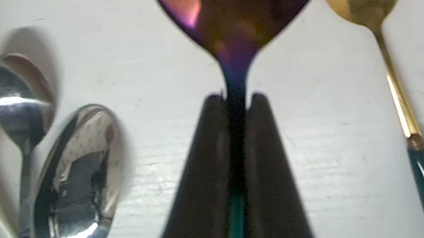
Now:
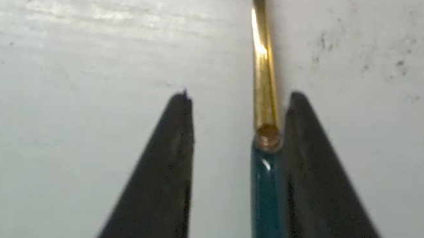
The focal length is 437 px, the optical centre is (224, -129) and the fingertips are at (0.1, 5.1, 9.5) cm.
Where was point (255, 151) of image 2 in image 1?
[410, 153]
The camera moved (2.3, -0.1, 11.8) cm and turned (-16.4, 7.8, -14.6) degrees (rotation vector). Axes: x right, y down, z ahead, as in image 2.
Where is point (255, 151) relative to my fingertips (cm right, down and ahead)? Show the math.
Same point in image 1: (410, 153)
Lens distortion: small
Without the rotation = (410, 153) rotated by (16.4, -7.8, 14.6) degrees = (275, 18)
Parallax in y = 18 - 151 = -133 px
Pixels from centre = 18 - (-129) = 147 px
Depth = (focal length · move down - pixels from centre · move ahead) / parallax = (437 · (-0.1) - 147 · 11.8) / (-133) = (-43.7 - 1734.6) / (-133) = -1778.3 / (-133) = 13.4 cm
Right of the camera ≈ 1.0 cm
Down from the camera ≈ 8.1 cm
From the fingertips = (right, down, depth) - fingertips = (1.0, 8.1, 13.4) - (0.1, 5.1, 9.5) = (0.9, 3.0, 3.9) cm
Between the fingers? no
